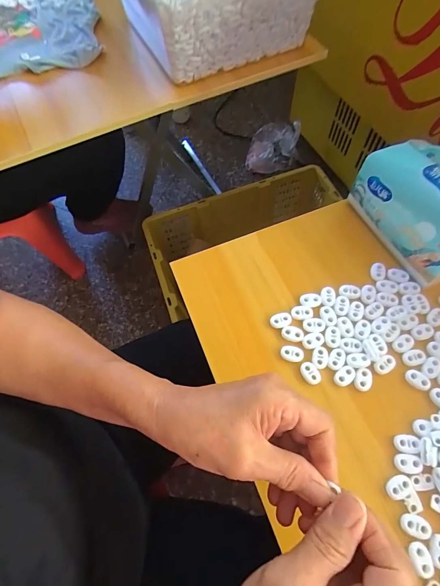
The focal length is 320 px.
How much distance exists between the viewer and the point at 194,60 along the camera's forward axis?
48.4 centimetres

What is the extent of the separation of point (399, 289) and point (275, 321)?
0.458 feet

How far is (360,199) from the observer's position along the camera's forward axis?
14.81 inches

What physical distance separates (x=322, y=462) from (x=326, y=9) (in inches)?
30.67

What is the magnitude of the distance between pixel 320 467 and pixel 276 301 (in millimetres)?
173

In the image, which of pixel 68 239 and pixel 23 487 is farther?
pixel 68 239

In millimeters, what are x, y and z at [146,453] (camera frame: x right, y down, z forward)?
(-131, 287, 567)

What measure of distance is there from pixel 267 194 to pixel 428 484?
67.5cm

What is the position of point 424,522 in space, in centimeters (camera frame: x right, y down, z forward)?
(16.6, 18.6, 25.8)

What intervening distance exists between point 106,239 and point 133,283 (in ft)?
0.589

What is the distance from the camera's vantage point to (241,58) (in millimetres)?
516

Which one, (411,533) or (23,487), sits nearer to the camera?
(23,487)

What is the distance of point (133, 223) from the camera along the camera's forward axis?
3.058 feet

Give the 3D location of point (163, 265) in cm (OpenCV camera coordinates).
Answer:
(-12.9, -6.2, 72.7)

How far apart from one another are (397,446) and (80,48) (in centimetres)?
72.0

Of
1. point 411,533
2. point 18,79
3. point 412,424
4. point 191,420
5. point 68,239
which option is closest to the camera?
point 191,420

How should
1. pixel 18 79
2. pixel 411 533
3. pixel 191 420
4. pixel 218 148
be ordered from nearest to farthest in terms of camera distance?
pixel 191 420 < pixel 411 533 < pixel 18 79 < pixel 218 148

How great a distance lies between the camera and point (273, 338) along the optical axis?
332 millimetres

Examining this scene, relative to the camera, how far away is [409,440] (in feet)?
0.929

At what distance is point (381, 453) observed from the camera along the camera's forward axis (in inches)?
11.26

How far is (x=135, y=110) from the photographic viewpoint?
494 mm

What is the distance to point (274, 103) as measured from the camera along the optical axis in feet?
3.854

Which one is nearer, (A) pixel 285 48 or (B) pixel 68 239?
(A) pixel 285 48
